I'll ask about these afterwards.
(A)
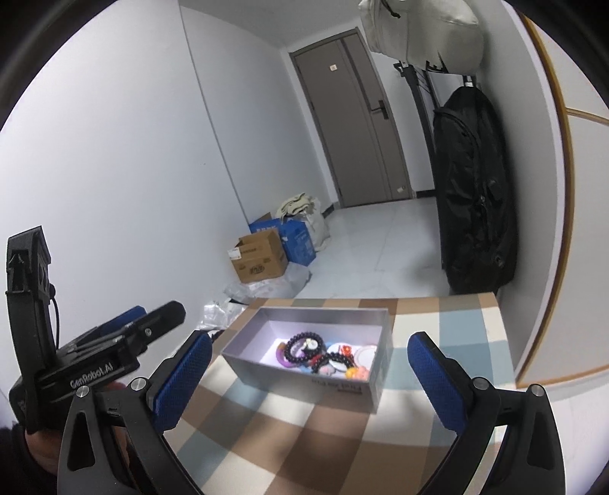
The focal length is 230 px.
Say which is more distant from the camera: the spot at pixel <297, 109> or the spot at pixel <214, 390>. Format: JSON {"answer": "spot at pixel <297, 109>"}
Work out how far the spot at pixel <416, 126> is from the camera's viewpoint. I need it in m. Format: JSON {"answer_m": 1.86}
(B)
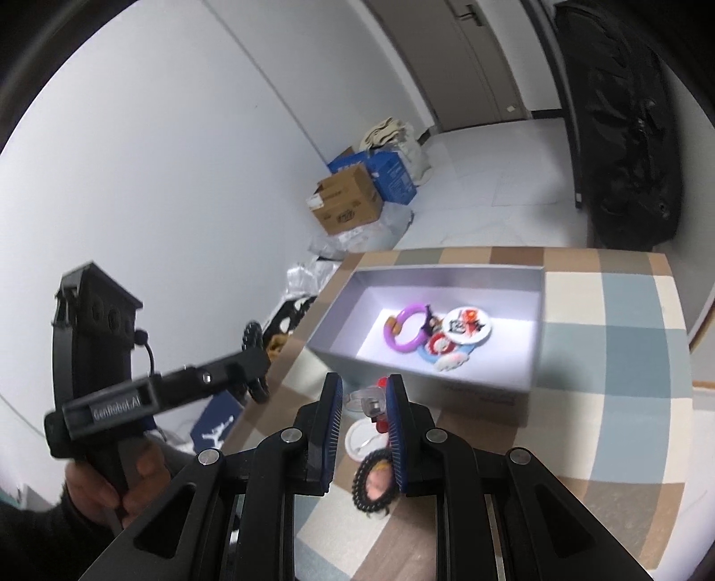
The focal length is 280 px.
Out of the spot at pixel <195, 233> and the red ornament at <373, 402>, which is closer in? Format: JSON {"answer": "red ornament at <373, 402>"}
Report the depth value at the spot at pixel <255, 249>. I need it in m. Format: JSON {"answer_m": 1.05}
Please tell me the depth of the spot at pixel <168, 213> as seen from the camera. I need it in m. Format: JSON {"answer_m": 0.76}
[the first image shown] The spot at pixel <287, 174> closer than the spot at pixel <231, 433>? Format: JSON {"answer": false}
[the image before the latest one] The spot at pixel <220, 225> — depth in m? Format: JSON {"answer_m": 1.28}
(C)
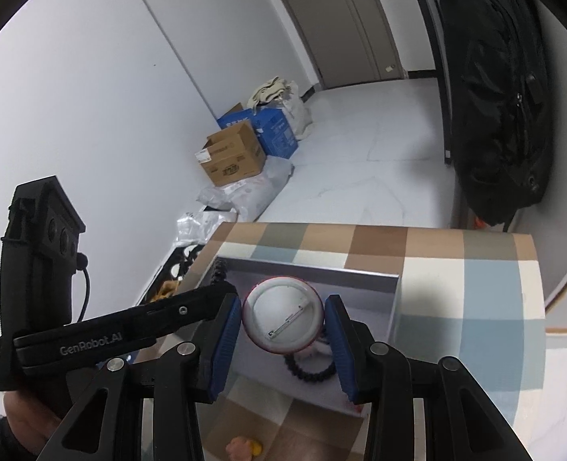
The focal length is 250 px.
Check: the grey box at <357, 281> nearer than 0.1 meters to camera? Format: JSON {"answer": false}
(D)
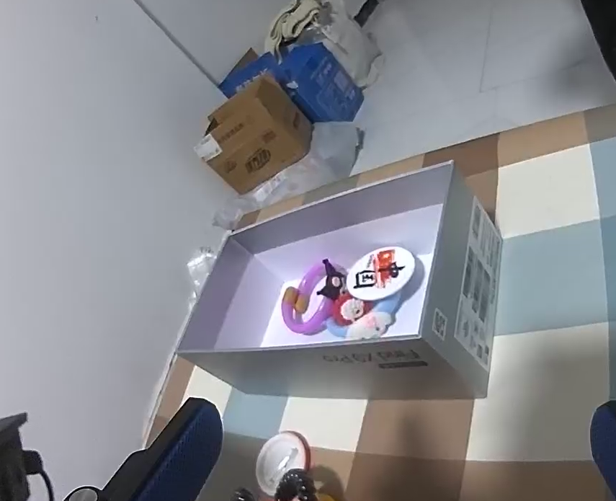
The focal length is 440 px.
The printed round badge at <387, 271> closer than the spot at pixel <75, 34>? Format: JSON {"answer": true}
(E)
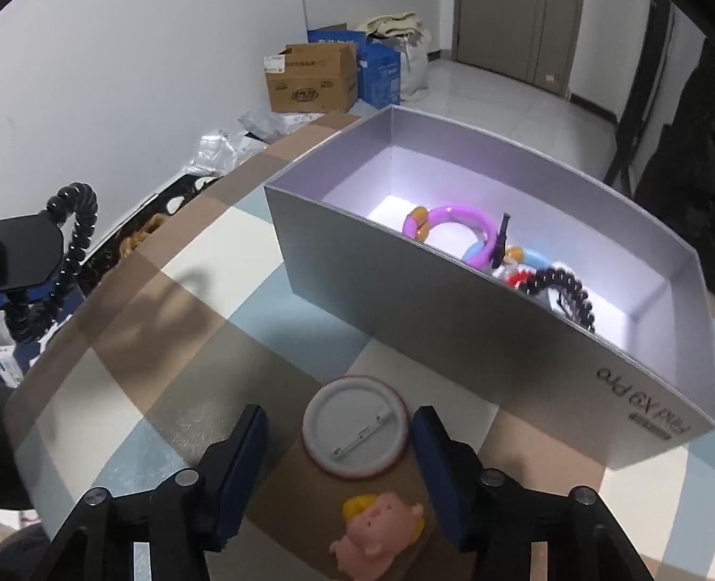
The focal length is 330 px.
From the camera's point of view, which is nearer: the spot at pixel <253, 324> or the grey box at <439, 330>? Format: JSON {"answer": "grey box at <439, 330>"}
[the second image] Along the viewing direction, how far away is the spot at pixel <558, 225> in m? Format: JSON {"answer_m": 0.79}
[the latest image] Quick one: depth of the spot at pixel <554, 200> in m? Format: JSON {"answer_m": 0.14}
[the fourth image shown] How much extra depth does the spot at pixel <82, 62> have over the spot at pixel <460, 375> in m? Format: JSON {"answer_m": 0.89}
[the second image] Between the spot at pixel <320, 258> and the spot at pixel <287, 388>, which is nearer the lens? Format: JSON {"answer": "spot at pixel <287, 388>"}
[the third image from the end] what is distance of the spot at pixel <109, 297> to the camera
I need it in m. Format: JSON {"answer_m": 0.82}
